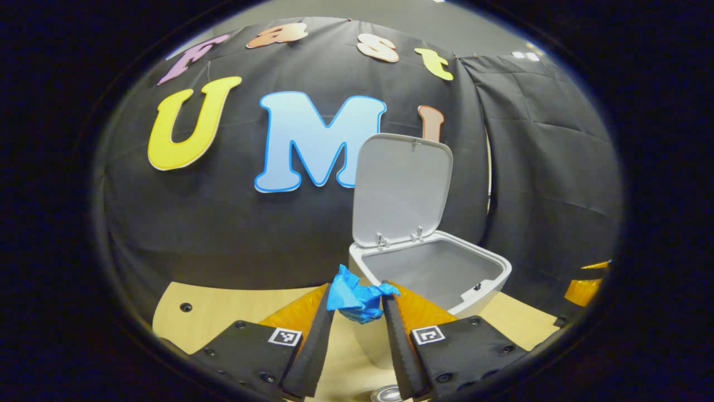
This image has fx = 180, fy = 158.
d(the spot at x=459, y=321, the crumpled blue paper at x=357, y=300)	7.4 cm
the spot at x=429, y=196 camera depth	33.7 cm
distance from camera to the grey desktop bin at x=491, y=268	23.2 cm
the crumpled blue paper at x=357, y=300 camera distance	11.3 cm
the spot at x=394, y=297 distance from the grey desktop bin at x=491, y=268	24.7 cm
